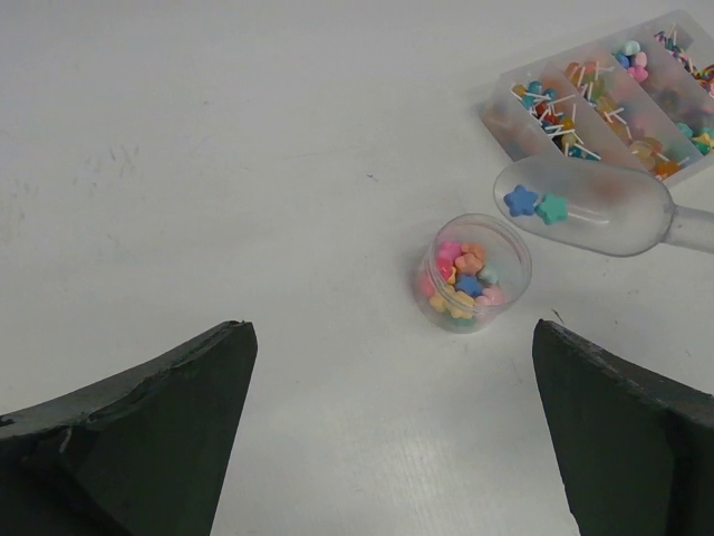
**Question:** How far to the left or right of where the gripper is pointing is the small round cup, in mm? A rough figure will do.
**Answer:** 51 mm to the right.

**Question:** How far to the left or right of where the gripper is pointing is the scoop, in mm? A rough figure will do.
**Answer:** 145 mm to the right.

